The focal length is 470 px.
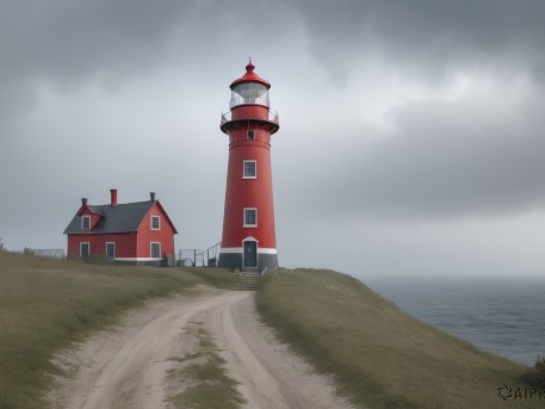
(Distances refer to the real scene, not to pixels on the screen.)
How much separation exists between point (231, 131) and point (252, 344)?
23.0 m

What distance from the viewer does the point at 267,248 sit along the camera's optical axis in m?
35.3

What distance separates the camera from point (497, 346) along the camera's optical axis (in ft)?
122

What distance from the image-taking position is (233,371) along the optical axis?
470 inches

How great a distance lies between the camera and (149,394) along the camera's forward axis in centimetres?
1016

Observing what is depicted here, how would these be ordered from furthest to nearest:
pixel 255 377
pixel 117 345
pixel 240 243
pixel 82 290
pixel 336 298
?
pixel 240 243 > pixel 336 298 > pixel 82 290 > pixel 117 345 > pixel 255 377

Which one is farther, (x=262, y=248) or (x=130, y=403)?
(x=262, y=248)

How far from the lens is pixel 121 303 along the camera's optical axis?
2015cm

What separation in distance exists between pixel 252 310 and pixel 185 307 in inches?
132

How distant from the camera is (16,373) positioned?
10.4 metres

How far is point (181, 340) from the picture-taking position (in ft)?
49.1

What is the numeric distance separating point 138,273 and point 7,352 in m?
18.4

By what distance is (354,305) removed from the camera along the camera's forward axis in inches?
975

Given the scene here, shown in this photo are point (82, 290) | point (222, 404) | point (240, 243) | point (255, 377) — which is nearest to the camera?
point (222, 404)

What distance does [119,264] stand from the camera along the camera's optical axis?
136ft

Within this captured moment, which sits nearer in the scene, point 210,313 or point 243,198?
point 210,313

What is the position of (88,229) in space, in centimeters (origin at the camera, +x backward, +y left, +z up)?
(-4530, 1807, -247)

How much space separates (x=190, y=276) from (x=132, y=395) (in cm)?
2099

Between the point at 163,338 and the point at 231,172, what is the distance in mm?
21437

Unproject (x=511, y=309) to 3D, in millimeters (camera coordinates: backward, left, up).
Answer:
(-69011, -33987, -15001)

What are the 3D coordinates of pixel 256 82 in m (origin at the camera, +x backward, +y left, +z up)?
(-34.49, 1.16, 8.93)

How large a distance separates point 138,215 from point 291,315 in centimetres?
2842

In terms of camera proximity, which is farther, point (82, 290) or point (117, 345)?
point (82, 290)
